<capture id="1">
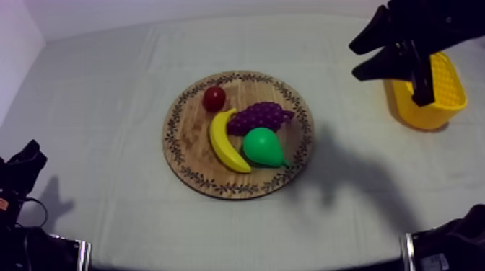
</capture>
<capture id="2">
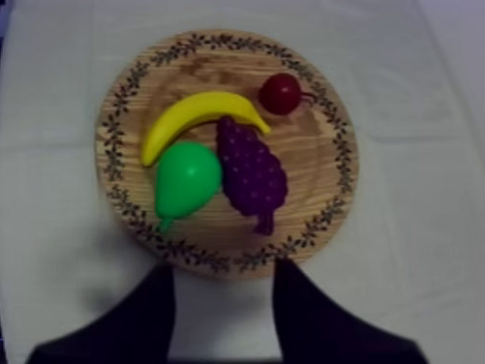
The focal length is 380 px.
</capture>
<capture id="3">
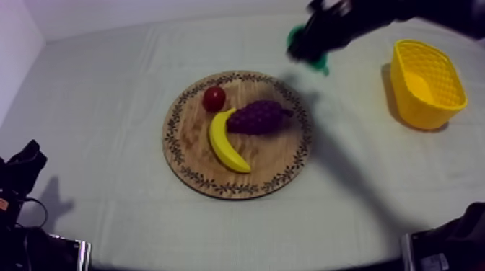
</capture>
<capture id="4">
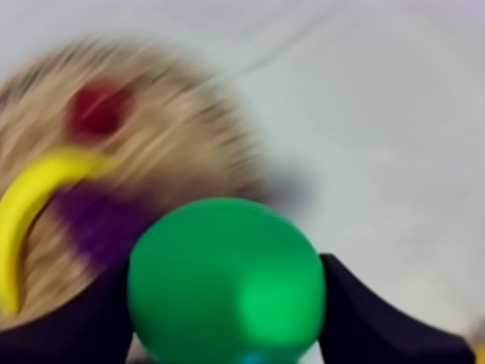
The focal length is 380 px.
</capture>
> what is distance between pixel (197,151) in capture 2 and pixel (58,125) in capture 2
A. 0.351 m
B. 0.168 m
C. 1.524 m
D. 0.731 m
B
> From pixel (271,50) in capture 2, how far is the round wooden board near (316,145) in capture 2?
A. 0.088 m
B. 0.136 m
B
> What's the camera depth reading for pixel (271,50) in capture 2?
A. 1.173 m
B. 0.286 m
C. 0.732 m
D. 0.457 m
D
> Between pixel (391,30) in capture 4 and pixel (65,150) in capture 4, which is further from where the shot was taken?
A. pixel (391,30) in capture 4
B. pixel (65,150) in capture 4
A
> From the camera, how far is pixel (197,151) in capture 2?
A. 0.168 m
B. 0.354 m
B
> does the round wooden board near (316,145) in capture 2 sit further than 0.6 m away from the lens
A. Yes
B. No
B
